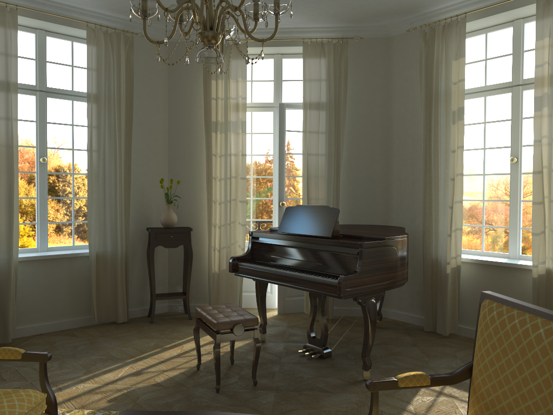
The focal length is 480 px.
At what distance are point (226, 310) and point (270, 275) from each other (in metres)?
0.57

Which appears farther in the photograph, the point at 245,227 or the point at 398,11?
the point at 245,227

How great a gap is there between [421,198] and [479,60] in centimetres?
167

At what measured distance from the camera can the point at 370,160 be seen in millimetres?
6003

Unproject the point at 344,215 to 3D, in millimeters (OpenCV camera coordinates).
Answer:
(856, 99, 6048)

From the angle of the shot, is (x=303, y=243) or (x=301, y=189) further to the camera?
(x=301, y=189)

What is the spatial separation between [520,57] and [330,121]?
2.13 metres

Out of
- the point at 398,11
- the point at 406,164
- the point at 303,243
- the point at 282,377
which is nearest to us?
the point at 282,377

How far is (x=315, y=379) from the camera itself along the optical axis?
3993mm

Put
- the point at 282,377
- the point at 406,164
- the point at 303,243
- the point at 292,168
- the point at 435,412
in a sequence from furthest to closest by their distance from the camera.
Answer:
the point at 292,168 > the point at 406,164 > the point at 303,243 > the point at 282,377 > the point at 435,412

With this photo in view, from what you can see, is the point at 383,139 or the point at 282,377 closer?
the point at 282,377

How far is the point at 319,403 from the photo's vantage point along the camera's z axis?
11.6 ft

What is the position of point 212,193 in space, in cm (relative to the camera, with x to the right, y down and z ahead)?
(-81, -17, 604)

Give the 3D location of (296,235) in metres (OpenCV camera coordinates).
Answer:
(0.19, 0.26, 4.52)

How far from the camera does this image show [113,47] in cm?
551

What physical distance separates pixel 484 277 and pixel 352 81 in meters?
2.78

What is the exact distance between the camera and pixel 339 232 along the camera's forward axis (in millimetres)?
4471

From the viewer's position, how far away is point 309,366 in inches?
169

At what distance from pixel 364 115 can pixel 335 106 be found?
0.41m

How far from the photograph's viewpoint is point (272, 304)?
6447 millimetres

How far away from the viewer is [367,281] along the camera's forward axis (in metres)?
3.85

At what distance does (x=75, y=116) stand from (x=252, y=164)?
7.40 ft

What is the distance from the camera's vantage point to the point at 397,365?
432 centimetres
